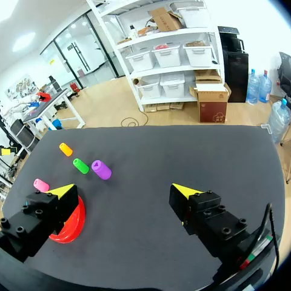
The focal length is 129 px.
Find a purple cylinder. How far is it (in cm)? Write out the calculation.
Pixel: (101, 170)
Edge pixels: (93, 162), (109, 178)
Size in the image = sqrt((109 - 93)^2 + (178 - 162)^2) = 23 px
Actual size: about 6.3 cm
Depth = focal length * actual size / size in the image = 129 * 6.3 / 23 = 35.3 cm
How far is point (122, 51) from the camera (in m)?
1.438
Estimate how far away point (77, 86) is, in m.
3.979
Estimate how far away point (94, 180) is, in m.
0.367
